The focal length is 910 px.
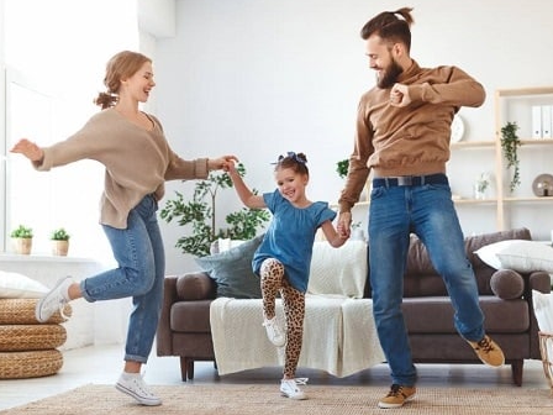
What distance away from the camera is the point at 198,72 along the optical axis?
8320mm

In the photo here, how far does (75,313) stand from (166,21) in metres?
2.91

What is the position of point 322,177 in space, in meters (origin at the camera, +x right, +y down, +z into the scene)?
(0.41, -0.27, 8.06)

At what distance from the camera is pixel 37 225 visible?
6503mm

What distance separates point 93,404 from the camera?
3541 mm

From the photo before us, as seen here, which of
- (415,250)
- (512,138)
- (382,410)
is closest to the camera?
(382,410)

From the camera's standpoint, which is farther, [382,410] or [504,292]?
[504,292]

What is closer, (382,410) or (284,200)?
(382,410)

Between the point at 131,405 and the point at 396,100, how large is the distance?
1528 mm

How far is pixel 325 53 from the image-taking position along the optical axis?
26.6 feet

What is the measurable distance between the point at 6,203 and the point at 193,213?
6.65ft

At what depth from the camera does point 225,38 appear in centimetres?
830

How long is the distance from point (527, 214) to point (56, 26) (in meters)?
4.15

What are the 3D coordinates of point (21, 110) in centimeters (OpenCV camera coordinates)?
(-174, -66, 624)

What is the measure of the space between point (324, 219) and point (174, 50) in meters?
4.91

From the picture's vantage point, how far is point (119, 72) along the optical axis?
3465mm

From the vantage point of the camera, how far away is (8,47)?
6.05 metres

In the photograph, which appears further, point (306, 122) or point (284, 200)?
point (306, 122)

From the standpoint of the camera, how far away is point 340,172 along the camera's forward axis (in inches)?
302

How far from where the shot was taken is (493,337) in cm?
409

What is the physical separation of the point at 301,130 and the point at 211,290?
12.2ft

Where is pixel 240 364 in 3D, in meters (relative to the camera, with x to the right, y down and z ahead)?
(-0.17, 0.74, 4.29)

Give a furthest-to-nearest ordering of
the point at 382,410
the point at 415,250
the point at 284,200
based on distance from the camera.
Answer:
the point at 415,250 > the point at 284,200 > the point at 382,410
